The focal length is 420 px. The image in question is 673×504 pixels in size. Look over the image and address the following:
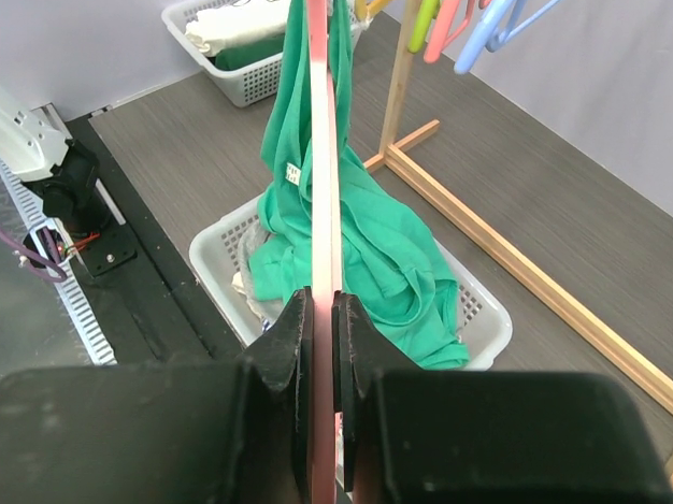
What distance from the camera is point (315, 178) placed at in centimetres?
14.9

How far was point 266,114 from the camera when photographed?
807 millimetres

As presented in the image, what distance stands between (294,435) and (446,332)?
417 millimetres

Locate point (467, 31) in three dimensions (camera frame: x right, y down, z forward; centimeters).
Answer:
(26.8, -45.3, 85.3)

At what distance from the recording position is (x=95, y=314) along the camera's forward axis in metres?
0.590

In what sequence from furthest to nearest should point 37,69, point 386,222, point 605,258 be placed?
1. point 37,69
2. point 605,258
3. point 386,222

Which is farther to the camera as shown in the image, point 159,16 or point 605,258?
point 159,16

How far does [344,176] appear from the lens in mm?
425

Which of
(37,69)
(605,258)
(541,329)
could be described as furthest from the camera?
(37,69)

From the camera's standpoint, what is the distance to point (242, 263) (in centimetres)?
52.8

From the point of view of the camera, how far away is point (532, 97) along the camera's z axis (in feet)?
2.676

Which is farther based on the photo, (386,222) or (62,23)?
(62,23)

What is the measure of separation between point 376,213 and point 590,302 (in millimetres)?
420

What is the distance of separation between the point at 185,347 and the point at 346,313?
20.24 inches

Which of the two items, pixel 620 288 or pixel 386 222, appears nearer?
pixel 386 222

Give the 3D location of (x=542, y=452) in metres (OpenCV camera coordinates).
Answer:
(0.015, 0.015, 0.030)

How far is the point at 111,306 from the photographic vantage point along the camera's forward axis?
0.596m

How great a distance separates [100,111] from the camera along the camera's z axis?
0.818 m

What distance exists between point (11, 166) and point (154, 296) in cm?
23.6

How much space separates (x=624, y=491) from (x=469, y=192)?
0.741 m

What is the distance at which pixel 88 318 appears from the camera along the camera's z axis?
0.587 metres

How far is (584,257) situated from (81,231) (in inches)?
30.87

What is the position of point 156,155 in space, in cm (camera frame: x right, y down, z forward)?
(-32.1, -17.3, 74.7)
